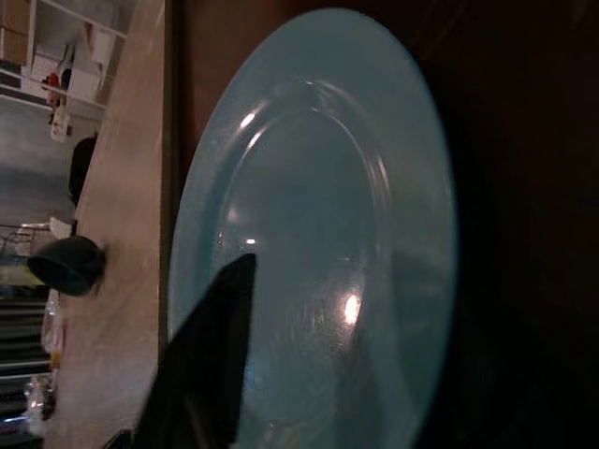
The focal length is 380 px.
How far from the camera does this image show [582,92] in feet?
0.259

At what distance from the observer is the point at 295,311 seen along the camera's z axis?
0.505ft

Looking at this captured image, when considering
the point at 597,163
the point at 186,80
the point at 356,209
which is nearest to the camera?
the point at 597,163

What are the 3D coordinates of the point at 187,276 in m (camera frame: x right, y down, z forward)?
(-0.071, 0.037, 0.239)

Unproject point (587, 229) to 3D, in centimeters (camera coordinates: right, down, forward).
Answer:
(5.8, 0.2, 7.6)

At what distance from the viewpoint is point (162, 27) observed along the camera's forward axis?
413mm

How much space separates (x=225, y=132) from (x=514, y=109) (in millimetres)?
167

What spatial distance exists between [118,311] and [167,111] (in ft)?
0.706

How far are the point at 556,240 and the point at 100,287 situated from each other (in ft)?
1.853

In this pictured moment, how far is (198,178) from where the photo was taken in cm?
24.1

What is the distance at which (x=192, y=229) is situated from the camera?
24.1 cm

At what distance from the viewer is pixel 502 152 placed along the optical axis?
0.303ft

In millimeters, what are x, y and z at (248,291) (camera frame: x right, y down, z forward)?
(-13, 18, 95)

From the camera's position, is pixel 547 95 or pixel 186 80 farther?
pixel 186 80

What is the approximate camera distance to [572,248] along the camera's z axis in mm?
78

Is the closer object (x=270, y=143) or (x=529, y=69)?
(x=529, y=69)

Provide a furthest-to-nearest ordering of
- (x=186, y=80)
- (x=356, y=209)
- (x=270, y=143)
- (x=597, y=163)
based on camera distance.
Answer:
(x=186, y=80)
(x=270, y=143)
(x=356, y=209)
(x=597, y=163)

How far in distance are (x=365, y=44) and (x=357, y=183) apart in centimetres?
4.6

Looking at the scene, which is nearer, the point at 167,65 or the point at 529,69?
the point at 529,69

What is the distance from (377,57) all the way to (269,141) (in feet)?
0.283

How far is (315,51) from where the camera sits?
155 millimetres

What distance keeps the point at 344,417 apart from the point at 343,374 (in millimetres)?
13

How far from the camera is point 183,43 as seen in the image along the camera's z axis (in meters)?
0.379
